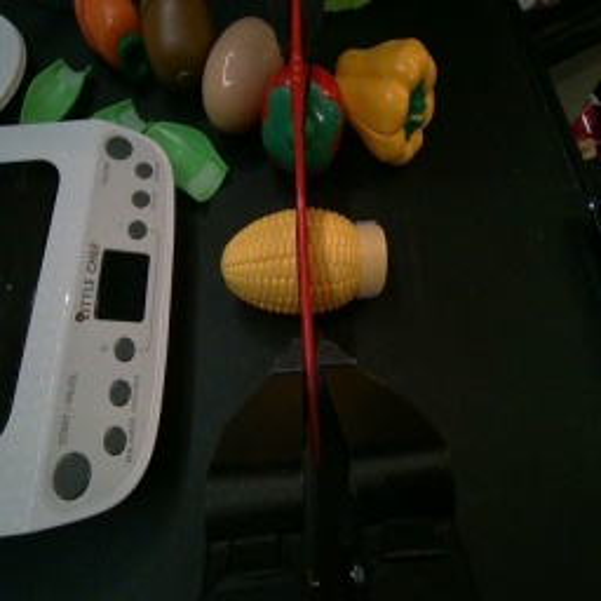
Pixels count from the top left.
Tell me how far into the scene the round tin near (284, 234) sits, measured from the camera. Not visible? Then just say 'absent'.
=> absent
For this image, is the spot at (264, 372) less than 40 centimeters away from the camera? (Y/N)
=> Y
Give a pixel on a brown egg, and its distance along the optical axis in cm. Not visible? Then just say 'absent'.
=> (240, 71), 22.6 centimeters
